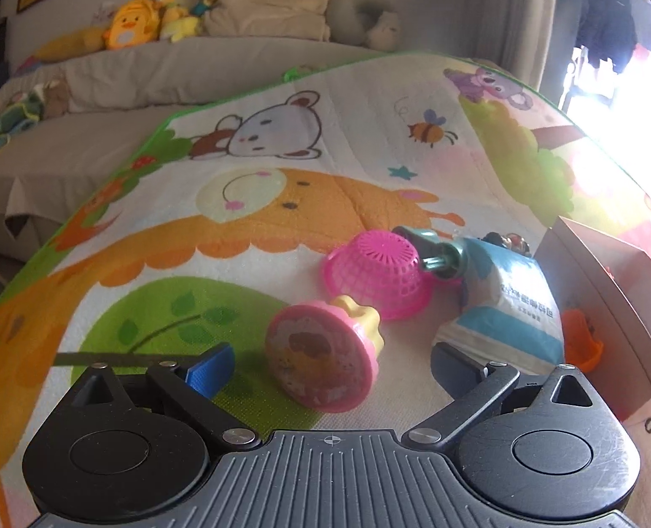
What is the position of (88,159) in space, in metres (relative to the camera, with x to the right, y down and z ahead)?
(-0.567, -0.251, 0.565)

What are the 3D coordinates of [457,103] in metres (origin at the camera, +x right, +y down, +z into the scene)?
(0.226, -0.279, 0.460)

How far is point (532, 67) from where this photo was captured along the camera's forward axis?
1.981ft

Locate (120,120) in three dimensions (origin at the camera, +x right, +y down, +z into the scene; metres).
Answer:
(-0.698, -0.491, 0.826)

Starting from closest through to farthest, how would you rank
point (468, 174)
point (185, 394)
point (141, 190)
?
point (185, 394)
point (141, 190)
point (468, 174)

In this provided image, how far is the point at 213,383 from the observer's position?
11.2 centimetres

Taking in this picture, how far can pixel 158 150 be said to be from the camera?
1.766ft

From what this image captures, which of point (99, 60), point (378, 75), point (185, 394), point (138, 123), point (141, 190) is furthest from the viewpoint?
point (99, 60)

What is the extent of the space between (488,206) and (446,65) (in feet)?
1.061

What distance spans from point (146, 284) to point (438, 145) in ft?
1.502

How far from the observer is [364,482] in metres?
0.047

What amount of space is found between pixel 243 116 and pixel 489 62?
0.679 metres

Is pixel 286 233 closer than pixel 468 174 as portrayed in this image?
Yes

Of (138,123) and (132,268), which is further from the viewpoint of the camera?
(138,123)

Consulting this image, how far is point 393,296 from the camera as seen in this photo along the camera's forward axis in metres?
0.202

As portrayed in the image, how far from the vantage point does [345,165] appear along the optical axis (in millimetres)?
468

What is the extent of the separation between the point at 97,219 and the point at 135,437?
1.402 feet

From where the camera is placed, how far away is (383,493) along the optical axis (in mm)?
44

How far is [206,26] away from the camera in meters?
0.848

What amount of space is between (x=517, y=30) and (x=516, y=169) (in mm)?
575

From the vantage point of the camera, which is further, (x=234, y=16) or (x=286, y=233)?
(x=234, y=16)

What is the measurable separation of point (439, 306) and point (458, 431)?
0.549 ft

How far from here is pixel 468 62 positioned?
50.0 cm
